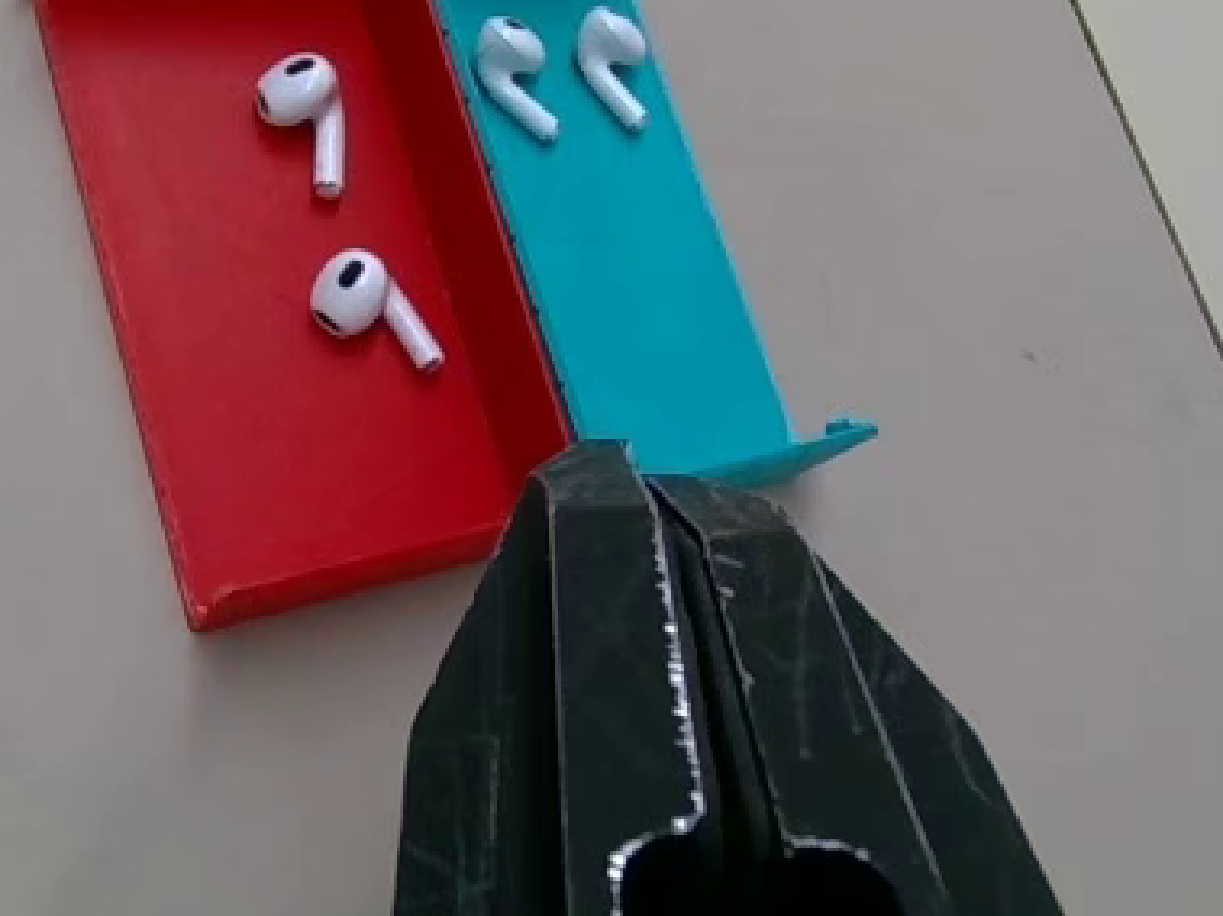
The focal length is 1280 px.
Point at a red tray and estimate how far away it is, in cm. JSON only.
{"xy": [321, 472], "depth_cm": 25.3}
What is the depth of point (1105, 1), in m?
0.423
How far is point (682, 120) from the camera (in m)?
0.326
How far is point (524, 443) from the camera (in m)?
0.260
